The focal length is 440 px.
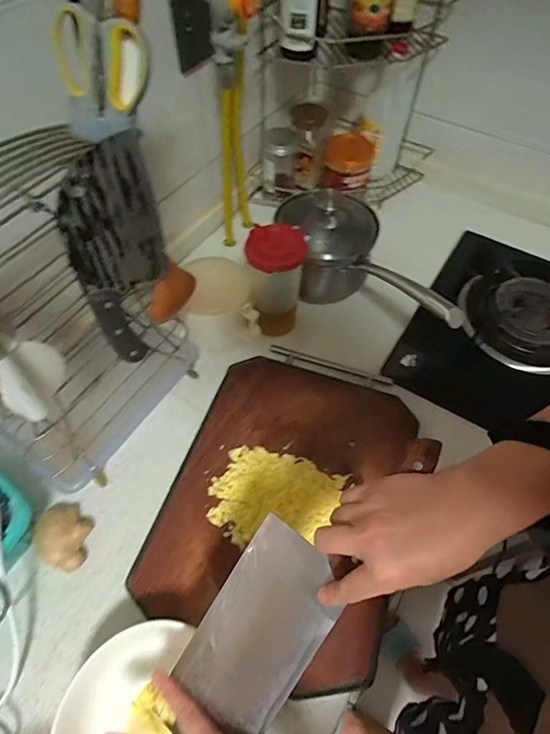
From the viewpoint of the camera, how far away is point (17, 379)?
1.203 ft

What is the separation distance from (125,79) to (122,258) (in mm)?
152

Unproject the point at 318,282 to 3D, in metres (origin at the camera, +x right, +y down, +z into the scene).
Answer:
(0.075, -0.145, 0.749)

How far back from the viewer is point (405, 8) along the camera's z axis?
0.671 meters

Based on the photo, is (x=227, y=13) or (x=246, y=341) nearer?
(x=227, y=13)

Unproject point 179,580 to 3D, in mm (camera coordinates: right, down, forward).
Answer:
(-112, 251, 512)

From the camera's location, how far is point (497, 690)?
1.072ft

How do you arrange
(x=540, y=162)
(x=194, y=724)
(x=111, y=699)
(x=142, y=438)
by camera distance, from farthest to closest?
1. (x=540, y=162)
2. (x=142, y=438)
3. (x=111, y=699)
4. (x=194, y=724)

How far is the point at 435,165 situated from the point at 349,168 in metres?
0.206

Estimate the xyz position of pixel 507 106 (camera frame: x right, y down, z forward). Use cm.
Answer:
(49.0, -55.0, 91.8)

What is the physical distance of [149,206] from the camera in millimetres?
415

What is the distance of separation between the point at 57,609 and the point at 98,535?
89mm

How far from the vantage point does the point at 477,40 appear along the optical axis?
2.595 feet

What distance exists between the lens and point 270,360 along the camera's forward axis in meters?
0.693

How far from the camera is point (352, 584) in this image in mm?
305

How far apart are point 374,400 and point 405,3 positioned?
60.7cm

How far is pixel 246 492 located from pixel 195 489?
71 millimetres

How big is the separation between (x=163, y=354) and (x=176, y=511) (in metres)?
0.227

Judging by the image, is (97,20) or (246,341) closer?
(97,20)

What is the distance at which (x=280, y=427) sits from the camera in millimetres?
622

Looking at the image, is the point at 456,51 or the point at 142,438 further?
the point at 456,51

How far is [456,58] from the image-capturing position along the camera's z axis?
0.842 meters

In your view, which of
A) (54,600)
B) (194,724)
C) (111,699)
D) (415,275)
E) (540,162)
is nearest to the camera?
(194,724)
